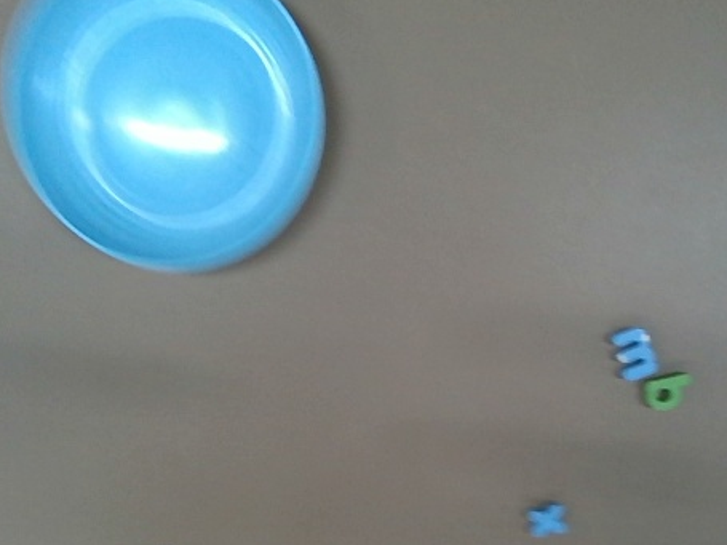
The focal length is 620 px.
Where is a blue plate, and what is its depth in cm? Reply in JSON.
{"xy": [163, 107], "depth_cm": 40.9}
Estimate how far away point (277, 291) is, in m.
0.440
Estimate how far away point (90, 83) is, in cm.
40.4
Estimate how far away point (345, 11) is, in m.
0.405
